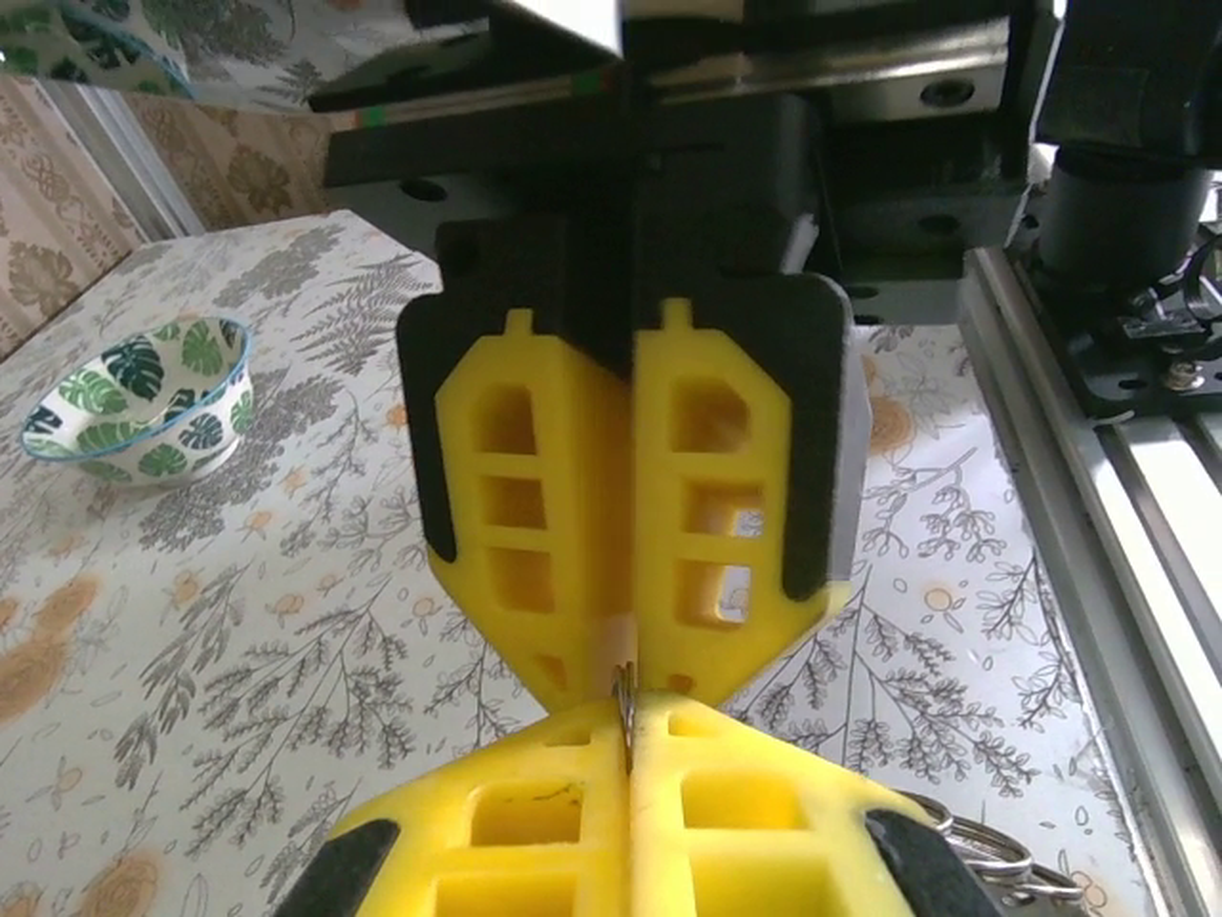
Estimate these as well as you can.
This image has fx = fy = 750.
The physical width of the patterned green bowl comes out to 119 millimeters.
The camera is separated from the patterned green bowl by 366 millimeters.
